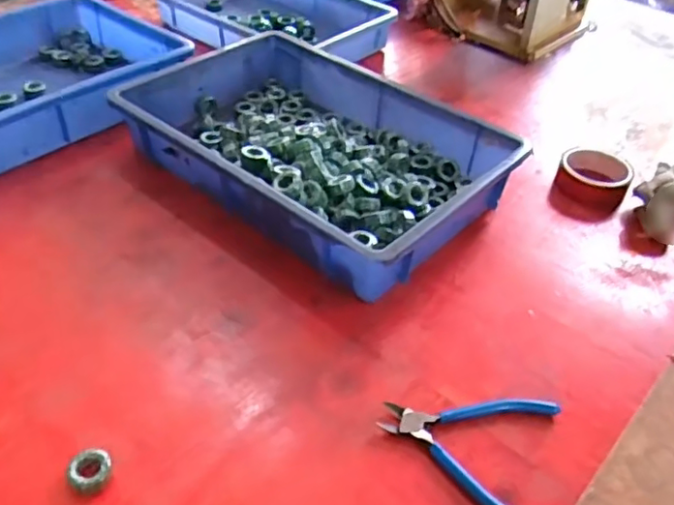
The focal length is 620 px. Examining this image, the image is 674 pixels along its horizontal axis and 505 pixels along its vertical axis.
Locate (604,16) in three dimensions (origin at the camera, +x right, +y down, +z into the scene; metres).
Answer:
(0.509, -0.449, 1.176)

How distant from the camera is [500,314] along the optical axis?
2.041ft

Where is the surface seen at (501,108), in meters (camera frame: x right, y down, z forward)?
(0.253, -0.221, 0.951)

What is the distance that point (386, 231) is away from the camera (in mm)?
640

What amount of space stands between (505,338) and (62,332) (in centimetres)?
41.7

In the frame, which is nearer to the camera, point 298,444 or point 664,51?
point 298,444

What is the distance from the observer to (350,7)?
1.09 metres

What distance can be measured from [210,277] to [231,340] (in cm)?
8.8

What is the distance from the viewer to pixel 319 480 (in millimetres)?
480

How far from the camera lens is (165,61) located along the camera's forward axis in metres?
0.83

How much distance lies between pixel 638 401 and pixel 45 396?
19.90 inches

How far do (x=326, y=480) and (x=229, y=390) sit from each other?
11.7cm

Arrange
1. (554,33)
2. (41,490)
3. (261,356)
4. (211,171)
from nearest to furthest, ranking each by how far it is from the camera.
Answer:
(41,490)
(261,356)
(211,171)
(554,33)

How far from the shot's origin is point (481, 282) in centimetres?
65.1

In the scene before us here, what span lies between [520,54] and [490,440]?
77.4 centimetres

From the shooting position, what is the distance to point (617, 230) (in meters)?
0.73

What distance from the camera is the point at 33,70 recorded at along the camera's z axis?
0.95m

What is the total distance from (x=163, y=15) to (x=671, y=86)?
880 millimetres

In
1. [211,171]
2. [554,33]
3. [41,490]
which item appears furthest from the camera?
[554,33]

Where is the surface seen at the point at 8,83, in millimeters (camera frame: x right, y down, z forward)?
(-496, -255, 932)

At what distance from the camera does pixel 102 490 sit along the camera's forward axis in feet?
1.51

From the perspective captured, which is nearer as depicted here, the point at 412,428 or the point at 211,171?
the point at 412,428

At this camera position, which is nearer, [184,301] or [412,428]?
[412,428]
